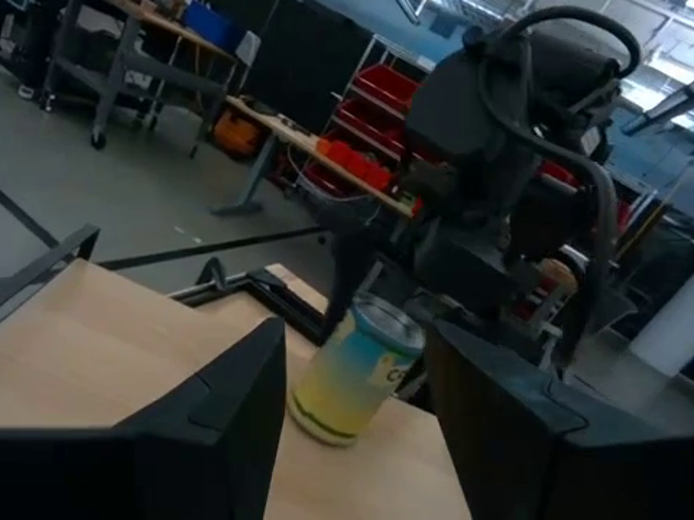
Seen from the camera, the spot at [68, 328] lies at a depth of 0.31 m.
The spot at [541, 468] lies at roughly 0.06 m from the camera.
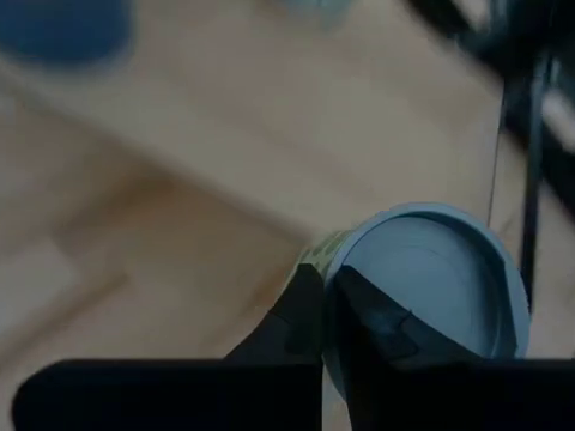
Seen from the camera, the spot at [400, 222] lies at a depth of 0.11 m.
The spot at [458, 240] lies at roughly 0.12 m from the camera.
